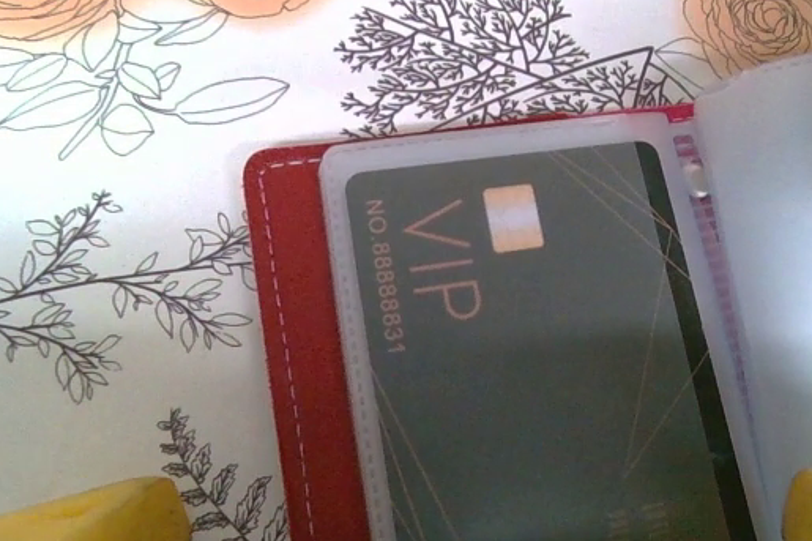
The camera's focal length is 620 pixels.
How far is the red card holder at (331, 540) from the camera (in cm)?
9.9
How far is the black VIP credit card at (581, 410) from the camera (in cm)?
9.7
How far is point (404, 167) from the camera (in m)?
0.10
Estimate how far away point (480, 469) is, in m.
0.09
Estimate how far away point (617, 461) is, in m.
0.09
